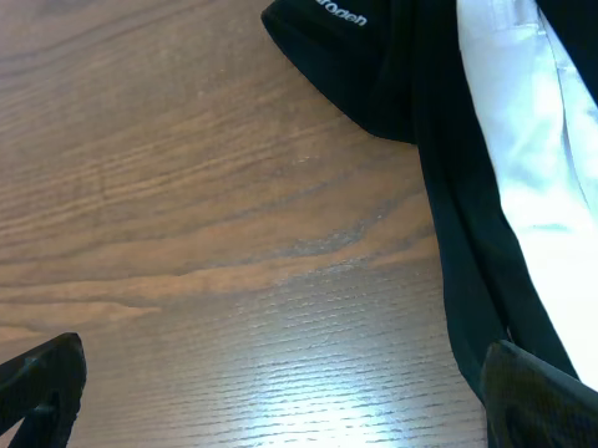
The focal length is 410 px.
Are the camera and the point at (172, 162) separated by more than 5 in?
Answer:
yes
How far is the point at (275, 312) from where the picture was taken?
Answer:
9.7 in
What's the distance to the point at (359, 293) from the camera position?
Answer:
9.3 in
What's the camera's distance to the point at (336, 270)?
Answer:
9.4 in
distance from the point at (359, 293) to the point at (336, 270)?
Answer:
0.7 in
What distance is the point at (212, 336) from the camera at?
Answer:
10.1 in
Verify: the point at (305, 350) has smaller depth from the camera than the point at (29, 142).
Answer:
yes
